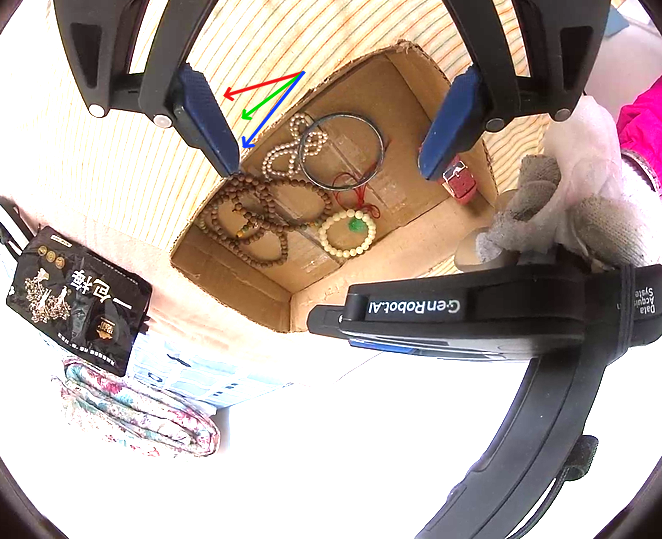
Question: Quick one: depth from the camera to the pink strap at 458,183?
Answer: 6 inches

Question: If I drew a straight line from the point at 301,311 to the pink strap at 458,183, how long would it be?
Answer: 9 inches

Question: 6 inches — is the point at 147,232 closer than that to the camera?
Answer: No

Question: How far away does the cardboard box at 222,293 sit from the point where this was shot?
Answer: 10 inches

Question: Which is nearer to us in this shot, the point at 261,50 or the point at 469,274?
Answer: The point at 469,274

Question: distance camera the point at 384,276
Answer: 10 inches

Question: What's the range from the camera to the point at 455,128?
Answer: 3 inches

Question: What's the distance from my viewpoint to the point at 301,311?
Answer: 12 inches

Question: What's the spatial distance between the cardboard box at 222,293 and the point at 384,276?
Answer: 6 inches

